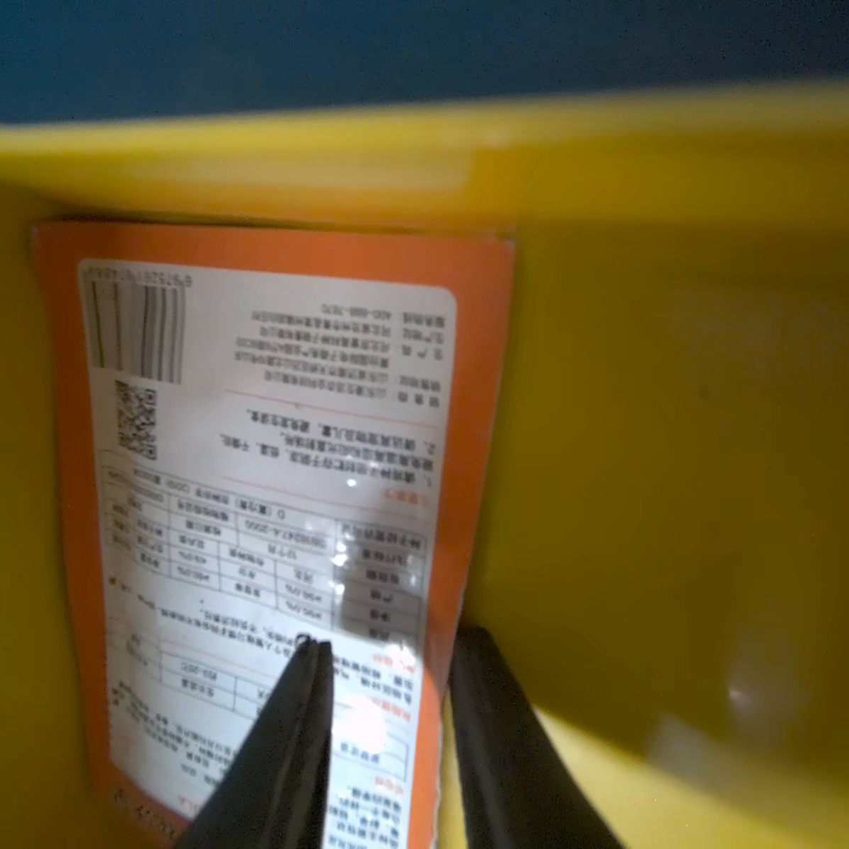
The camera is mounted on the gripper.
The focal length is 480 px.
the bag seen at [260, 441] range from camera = 10.0 cm
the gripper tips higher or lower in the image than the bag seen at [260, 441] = lower
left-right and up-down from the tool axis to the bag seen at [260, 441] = left: 3.0 cm, up: 3.7 cm
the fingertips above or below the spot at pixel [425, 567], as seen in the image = below
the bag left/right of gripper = left
